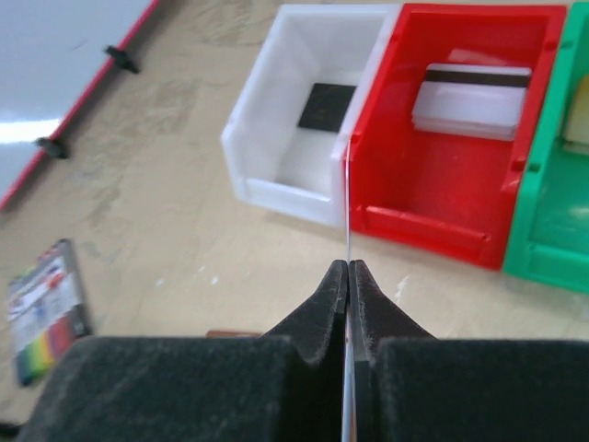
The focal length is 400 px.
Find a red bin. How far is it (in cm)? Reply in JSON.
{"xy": [435, 181], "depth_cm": 34.0}
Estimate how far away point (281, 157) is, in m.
0.41
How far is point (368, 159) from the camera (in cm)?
30.0
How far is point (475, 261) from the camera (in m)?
0.28
